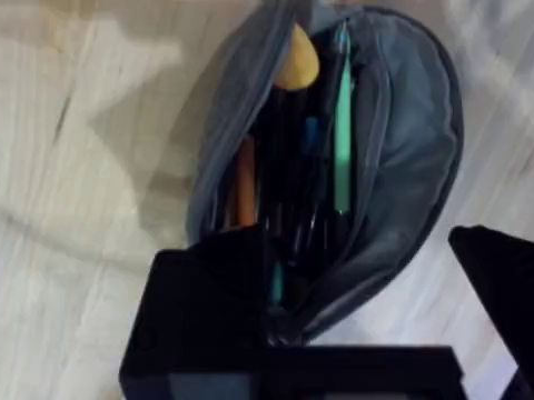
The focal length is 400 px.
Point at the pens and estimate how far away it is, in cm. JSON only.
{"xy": [343, 132], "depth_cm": 24.7}
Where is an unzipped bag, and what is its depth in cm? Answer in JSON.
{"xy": [403, 145], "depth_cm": 22.7}
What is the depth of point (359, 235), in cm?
24.5
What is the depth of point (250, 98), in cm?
18.9
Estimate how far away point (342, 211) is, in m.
0.260
